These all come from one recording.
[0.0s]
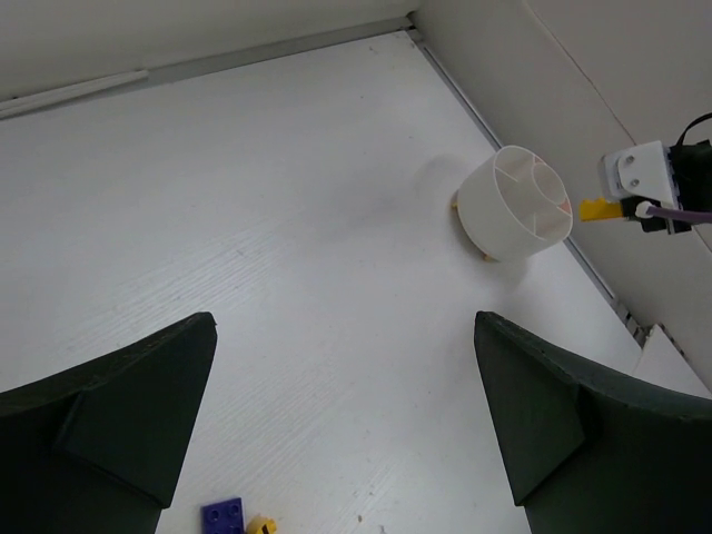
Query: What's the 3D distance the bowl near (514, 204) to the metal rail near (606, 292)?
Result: 345 mm
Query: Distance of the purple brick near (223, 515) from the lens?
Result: 349 mm
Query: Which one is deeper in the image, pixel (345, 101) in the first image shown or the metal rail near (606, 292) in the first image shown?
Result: the metal rail near (606, 292) in the first image shown
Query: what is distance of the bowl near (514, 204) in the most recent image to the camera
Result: 581 mm
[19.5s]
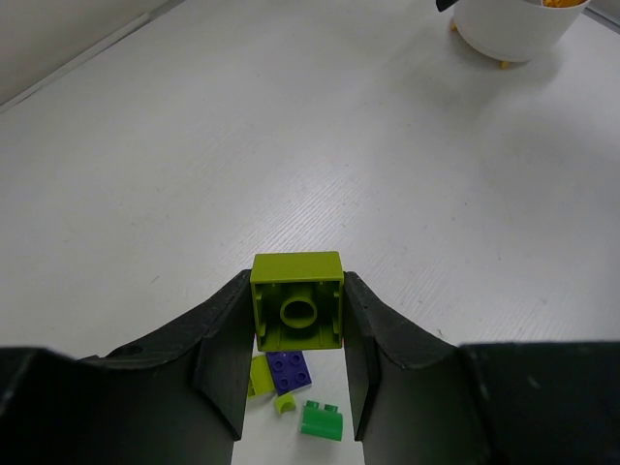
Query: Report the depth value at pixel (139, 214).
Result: 385 mm
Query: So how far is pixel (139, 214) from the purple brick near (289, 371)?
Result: 217 mm
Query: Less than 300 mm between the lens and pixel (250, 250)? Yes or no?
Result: no
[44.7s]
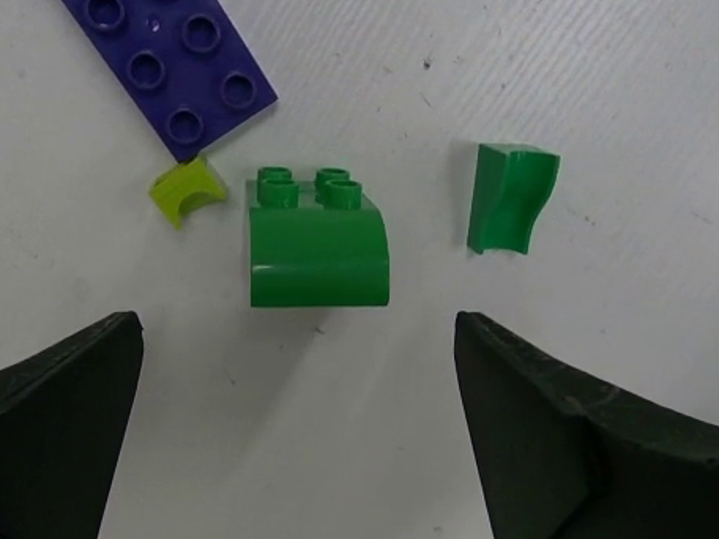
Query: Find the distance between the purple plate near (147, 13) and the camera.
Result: 144 mm
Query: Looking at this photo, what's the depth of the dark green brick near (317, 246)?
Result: 139 mm
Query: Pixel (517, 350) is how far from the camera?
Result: 116 mm
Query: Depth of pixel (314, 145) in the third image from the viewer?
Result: 172 mm
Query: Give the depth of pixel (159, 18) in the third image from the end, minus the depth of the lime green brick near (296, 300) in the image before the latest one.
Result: 298 mm
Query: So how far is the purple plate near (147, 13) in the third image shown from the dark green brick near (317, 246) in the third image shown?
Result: 71 mm
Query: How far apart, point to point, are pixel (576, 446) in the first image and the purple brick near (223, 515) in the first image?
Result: 349 mm
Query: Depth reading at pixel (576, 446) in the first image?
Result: 81 mm
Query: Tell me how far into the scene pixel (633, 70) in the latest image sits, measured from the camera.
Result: 184 mm
